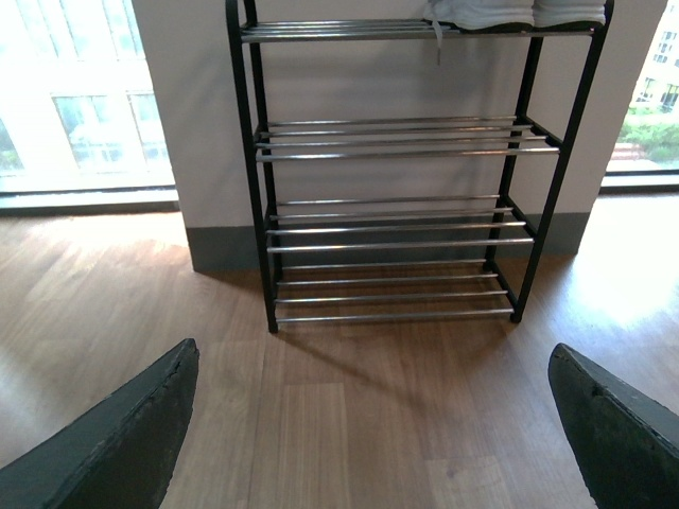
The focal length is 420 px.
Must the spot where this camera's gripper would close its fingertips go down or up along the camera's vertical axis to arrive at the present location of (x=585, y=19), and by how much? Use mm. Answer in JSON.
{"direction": "up", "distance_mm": 321}

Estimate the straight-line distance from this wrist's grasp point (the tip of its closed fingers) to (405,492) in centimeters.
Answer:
56.4

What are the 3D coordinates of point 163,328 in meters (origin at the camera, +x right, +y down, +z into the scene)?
(-0.349, 0.136, 0.836)

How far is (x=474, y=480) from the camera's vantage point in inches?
23.01

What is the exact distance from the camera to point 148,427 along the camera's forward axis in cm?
7.6

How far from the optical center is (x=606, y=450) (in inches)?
3.15

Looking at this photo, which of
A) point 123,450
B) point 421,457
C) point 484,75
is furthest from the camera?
point 484,75

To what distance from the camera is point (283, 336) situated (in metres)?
0.819

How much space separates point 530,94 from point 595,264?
48.0 centimetres

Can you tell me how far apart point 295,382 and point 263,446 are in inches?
4.92

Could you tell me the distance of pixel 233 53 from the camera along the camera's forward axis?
555 mm

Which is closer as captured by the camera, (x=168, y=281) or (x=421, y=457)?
(x=421, y=457)

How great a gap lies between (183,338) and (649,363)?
2.838 ft

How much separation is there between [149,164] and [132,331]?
27.55 inches

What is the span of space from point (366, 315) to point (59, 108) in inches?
43.91

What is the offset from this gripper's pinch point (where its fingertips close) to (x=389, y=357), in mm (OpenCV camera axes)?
(84, 158, 673)

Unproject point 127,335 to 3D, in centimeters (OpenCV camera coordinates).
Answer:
(-41.4, 14.9, 82.0)

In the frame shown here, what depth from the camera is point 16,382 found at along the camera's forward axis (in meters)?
0.729

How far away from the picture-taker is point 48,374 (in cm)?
74.1

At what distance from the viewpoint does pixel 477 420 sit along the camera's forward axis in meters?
0.663

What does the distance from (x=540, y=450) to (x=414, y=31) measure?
622 millimetres

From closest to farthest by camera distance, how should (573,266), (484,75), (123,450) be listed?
1. (123,450)
2. (484,75)
3. (573,266)

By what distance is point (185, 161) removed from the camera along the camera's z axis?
2.869 feet

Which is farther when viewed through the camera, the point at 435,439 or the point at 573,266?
the point at 573,266

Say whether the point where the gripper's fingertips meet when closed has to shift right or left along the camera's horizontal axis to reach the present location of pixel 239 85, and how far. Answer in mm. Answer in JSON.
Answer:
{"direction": "left", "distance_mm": 146}

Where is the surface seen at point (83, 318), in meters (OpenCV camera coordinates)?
(-0.530, 0.122, 0.866)
